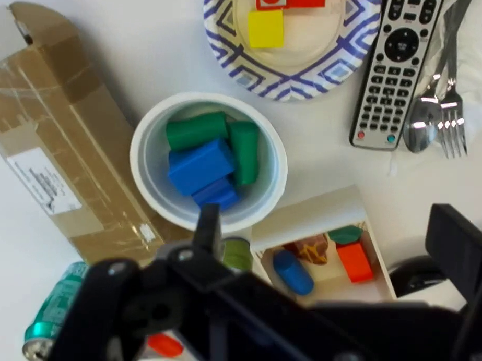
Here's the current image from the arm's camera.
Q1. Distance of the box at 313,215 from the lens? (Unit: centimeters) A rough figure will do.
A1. I'd say 41 centimeters.

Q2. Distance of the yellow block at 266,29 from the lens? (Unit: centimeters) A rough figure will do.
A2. I'd say 34 centimeters.

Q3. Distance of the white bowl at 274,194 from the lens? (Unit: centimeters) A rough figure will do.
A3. I'd say 37 centimeters.

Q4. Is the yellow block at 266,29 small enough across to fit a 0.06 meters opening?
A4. yes

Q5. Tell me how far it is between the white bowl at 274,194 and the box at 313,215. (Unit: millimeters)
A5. Straight line: 68 millimeters.

